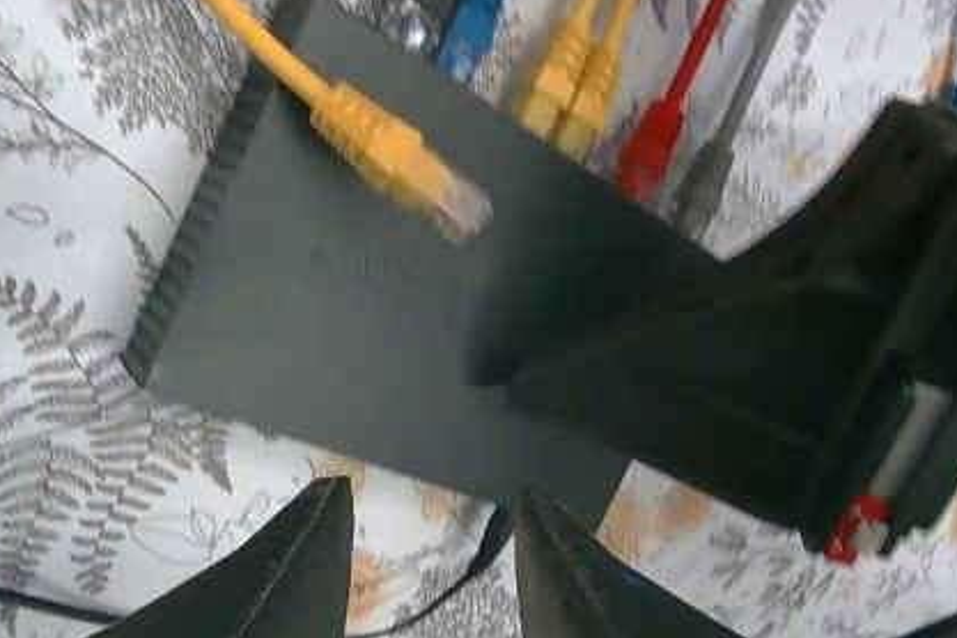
Length of the yellow plug near 382,145 (cm)? Tell me briefly.
Around 4.4 cm long.
Let's figure out how wide the yellow plug near 382,145 is. Measure in cm. Tell me briefly.
1.4 cm wide.
In the actual world, the red plug near 648,150 is how far from the yellow plug near 382,145 (cm)? Tell me briefly.
That's roughly 11.1 cm.
